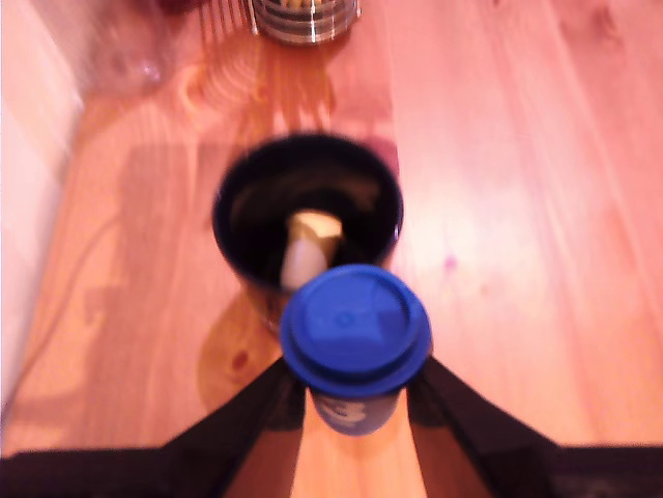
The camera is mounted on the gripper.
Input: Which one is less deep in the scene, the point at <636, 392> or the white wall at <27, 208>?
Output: The point at <636, 392>
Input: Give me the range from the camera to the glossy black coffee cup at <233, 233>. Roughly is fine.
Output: 22 centimeters
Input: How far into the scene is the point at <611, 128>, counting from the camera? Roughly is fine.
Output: 34 centimeters
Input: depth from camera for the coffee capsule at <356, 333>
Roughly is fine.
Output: 11 centimeters
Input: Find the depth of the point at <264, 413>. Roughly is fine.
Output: 9 centimeters
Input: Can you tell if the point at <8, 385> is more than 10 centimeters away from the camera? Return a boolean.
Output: True
